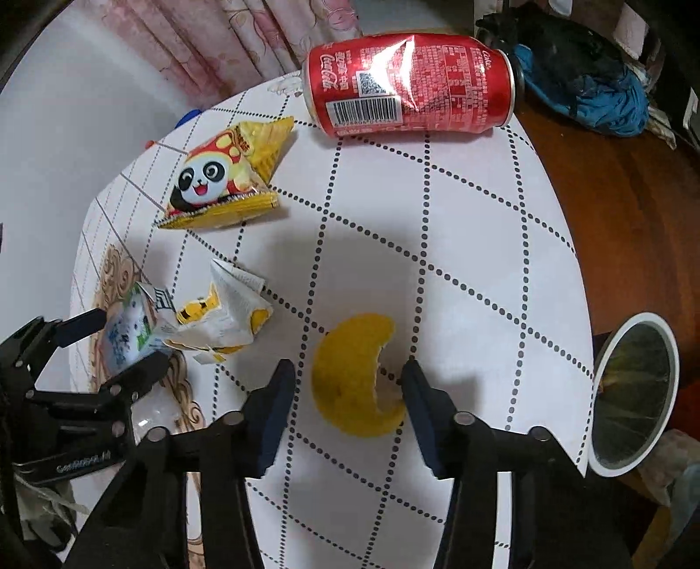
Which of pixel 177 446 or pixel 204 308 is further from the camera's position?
pixel 204 308

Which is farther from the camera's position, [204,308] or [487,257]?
[204,308]

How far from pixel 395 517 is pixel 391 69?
238 mm

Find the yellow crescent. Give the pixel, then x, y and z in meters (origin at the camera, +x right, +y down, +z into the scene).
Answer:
(357, 377), at (0.004, 0.033, 0.110)

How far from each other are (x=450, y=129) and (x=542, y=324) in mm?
116

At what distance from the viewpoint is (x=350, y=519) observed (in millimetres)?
121

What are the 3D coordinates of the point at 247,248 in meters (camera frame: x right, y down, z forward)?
(-0.064, -0.031, 0.163)

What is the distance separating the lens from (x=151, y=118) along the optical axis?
24.07 inches

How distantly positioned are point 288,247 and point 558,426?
7.48 inches

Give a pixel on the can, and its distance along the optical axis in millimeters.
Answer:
(409, 81), 99 millimeters

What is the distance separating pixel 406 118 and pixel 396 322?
107 mm

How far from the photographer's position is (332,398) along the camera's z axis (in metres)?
0.11

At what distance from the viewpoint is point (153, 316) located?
144 millimetres

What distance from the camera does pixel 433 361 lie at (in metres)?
0.13

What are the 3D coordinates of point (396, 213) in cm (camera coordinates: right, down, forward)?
(2.7, -4.6, 14.3)

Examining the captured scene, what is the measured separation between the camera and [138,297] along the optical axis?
0.476ft

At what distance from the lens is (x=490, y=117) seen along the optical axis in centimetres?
10.5

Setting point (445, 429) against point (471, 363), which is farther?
point (471, 363)

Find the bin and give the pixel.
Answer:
(635, 394)

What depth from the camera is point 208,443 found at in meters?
0.06
